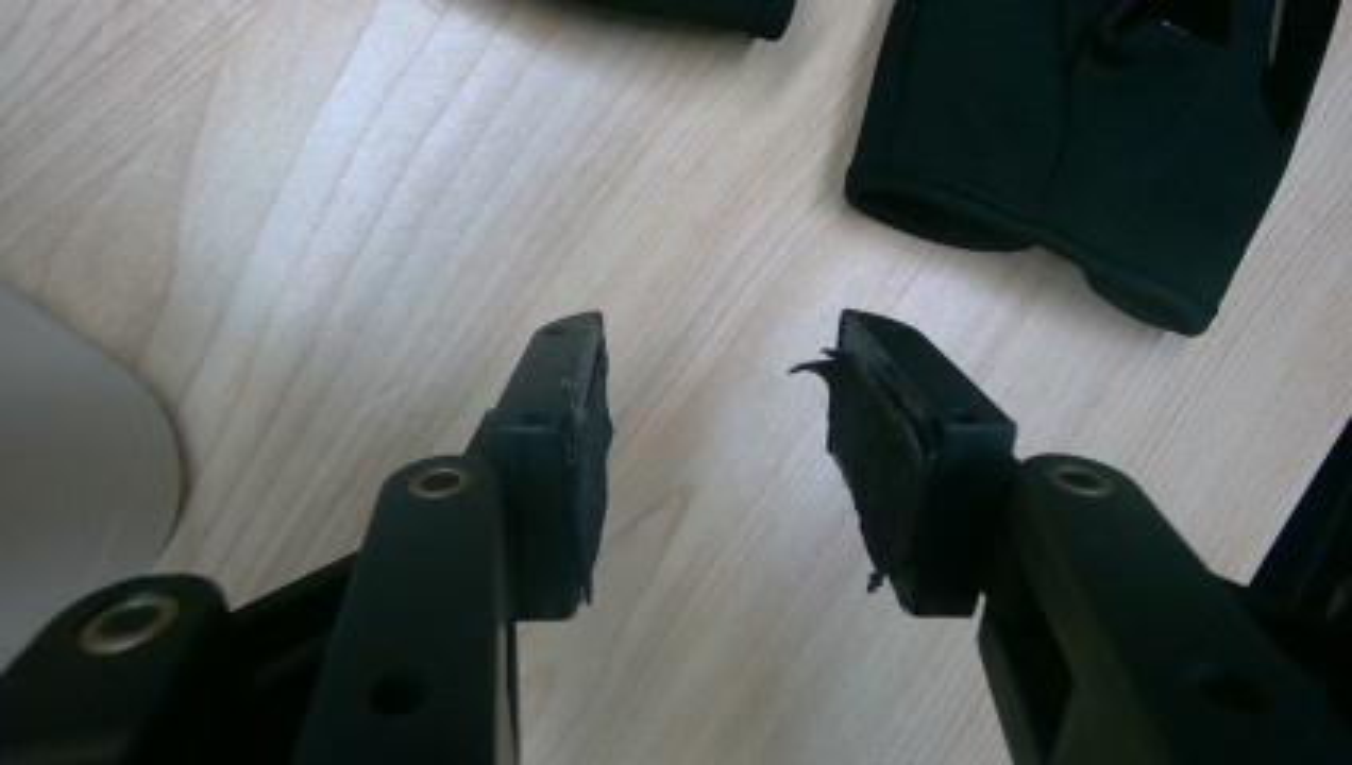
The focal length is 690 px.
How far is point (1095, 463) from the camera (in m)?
0.078
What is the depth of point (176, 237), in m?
0.141
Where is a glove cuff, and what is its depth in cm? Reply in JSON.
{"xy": [1082, 157], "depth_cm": 15.4}
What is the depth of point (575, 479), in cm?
8.3
